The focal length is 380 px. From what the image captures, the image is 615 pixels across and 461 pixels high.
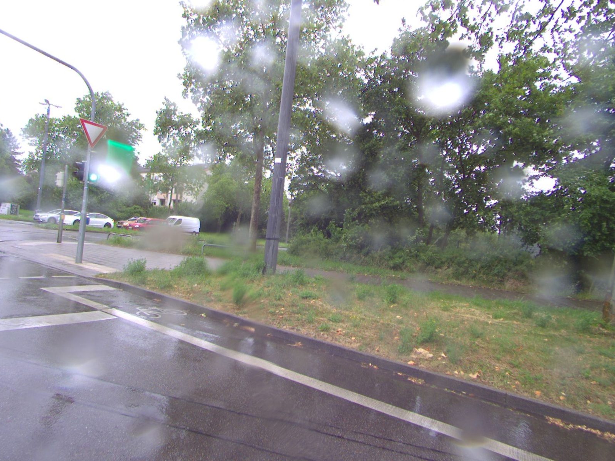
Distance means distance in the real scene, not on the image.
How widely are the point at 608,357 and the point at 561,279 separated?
8.94 m

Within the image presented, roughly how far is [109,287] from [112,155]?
36.6 metres

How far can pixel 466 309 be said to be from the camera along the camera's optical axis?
7852 millimetres

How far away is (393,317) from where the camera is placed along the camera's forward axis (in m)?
6.95

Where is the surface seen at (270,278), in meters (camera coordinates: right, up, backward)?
(-0.96, -1.18, -9.58)

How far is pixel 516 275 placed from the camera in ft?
44.3

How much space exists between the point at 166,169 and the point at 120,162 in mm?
7636

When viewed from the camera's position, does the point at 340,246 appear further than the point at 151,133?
Yes

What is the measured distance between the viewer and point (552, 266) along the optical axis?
45.9 feet

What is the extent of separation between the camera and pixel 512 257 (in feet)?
44.7

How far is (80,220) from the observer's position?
30742 millimetres

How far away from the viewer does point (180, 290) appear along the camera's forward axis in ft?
26.0

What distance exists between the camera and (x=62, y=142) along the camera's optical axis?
129 ft

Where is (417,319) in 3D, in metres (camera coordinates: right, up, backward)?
(1.99, -1.56, -6.95)

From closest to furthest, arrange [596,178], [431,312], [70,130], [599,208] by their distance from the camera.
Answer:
1. [431,312]
2. [599,208]
3. [596,178]
4. [70,130]

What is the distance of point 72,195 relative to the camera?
55.4 metres

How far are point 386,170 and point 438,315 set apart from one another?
1218 cm

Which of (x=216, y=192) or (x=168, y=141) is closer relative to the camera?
(x=168, y=141)

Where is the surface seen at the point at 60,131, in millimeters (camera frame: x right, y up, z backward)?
(-25467, 9806, -38089)

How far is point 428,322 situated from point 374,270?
28.1 ft

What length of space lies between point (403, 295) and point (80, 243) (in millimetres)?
15081

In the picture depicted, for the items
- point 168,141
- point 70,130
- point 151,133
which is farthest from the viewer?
point 70,130

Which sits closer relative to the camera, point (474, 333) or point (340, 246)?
point (474, 333)
